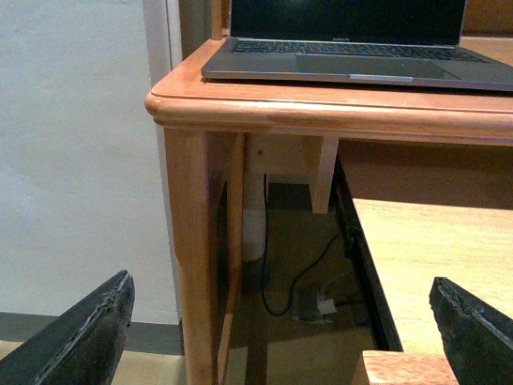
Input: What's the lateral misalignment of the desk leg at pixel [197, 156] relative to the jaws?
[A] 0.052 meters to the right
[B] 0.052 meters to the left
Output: [B]
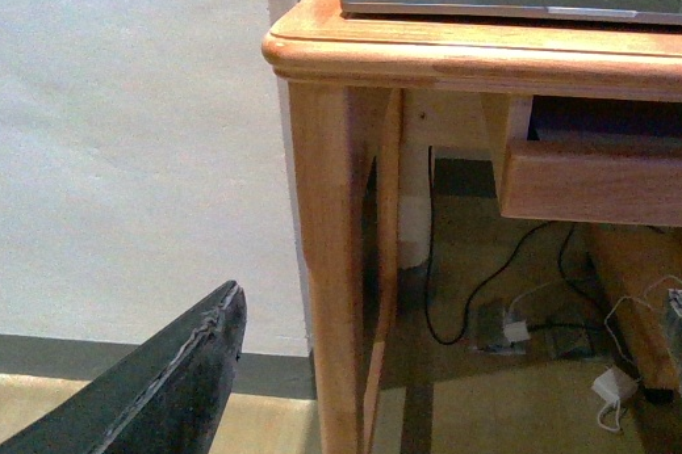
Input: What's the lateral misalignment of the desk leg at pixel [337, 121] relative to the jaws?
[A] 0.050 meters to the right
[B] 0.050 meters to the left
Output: [B]
